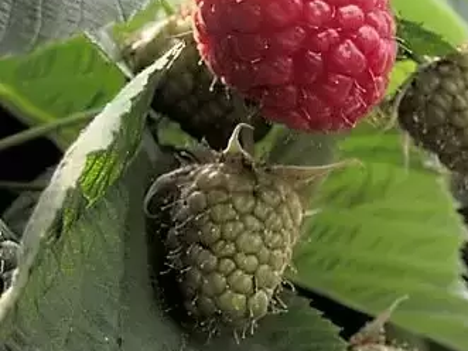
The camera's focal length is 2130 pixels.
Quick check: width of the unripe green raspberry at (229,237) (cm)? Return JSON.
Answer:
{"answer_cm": 1.2}
